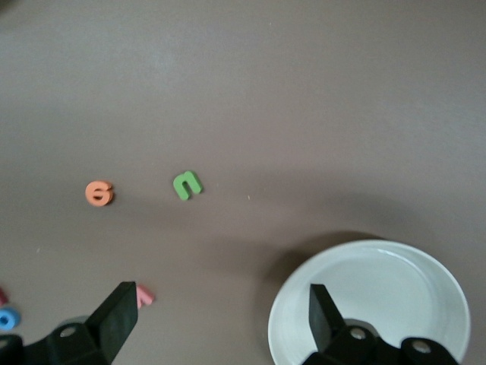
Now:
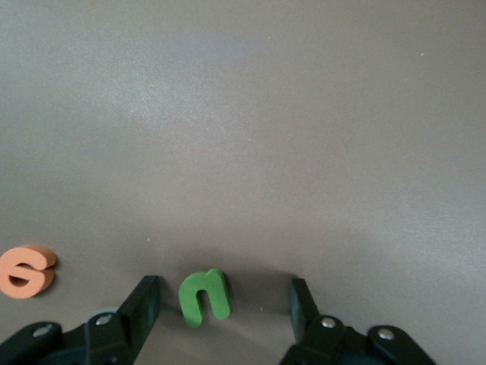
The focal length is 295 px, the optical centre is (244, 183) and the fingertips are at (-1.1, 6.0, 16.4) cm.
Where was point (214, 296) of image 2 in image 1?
[191, 183]
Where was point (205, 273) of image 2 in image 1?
[184, 173]
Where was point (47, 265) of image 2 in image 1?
[108, 188]
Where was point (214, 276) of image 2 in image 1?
[189, 174]
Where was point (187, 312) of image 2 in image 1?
[180, 193]
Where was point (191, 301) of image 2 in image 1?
[180, 187]
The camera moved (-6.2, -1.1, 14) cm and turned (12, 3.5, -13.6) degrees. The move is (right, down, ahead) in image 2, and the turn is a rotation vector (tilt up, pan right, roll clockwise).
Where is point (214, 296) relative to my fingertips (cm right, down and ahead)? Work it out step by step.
Same point in image 1: (191, 183)
Lens distortion: small
Corrected for the turn = (191, 183) rotated by (-12, -3.5, 13.6) degrees = (165, 230)
Shift in y = 230 - 296 = -66 px
Pixels from centre = 230 - 183 = 47 px
Depth = (focal length * move down - pixels from centre * move ahead) / shift = (295 * (-1.1) - 47 * 14) / (-66) = (-324.5 - 658) / (-66) = -982.5 / (-66) = 14.9 cm
Right of the camera = (x - centre x) * depth / focal length = (214 - 244) * 14.9 / 295 = -1.5 cm
Down from the camera = (y - centre y) * depth / focal length = (296 - 183) * 14.9 / 295 = 5.7 cm
From the fingertips = (right, down, depth) - fingertips = (-1.5, 5.7, 14.9) - (-1.1, 6.0, 16.4) = (-0.4, -0.3, -1.5) cm
Would the fingertips close on that exact spot? yes
